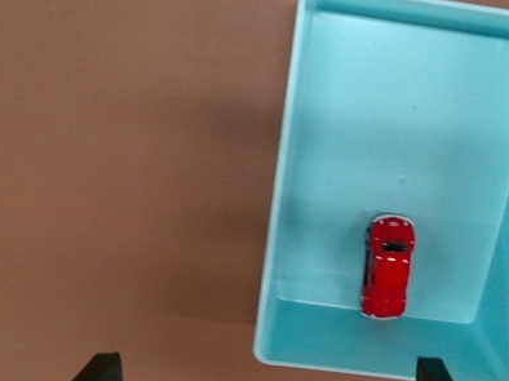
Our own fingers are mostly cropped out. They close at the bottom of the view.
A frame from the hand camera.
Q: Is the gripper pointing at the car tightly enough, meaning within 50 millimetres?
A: no
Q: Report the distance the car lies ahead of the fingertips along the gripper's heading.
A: 315 millimetres
